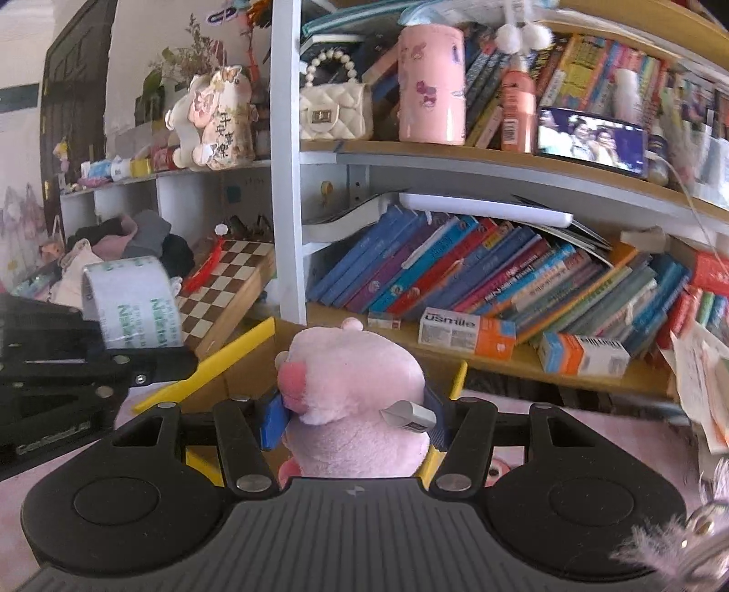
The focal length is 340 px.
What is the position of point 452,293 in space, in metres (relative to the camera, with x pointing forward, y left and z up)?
(0.522, -0.158, 0.014)

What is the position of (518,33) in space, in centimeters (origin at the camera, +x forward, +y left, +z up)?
(24.5, -17.8, 28.9)

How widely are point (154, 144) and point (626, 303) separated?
103.1cm

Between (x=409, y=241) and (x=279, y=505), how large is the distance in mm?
504

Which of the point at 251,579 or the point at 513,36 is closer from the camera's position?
the point at 251,579

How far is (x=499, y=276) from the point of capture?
479 mm

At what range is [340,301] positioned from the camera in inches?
24.12

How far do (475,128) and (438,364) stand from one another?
33.9 cm

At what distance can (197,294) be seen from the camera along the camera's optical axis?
54.2cm

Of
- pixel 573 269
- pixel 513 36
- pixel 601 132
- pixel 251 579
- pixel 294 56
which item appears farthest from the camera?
pixel 573 269

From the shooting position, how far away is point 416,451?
0.373ft

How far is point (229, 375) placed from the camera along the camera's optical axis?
1.162 feet

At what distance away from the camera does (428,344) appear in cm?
50.2

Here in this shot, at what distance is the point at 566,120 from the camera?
0.33m

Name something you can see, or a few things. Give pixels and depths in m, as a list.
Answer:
- pink plush (351, 391): 0.113 m

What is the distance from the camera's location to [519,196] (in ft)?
1.84

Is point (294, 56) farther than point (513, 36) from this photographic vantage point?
Yes

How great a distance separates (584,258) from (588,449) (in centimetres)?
48.3
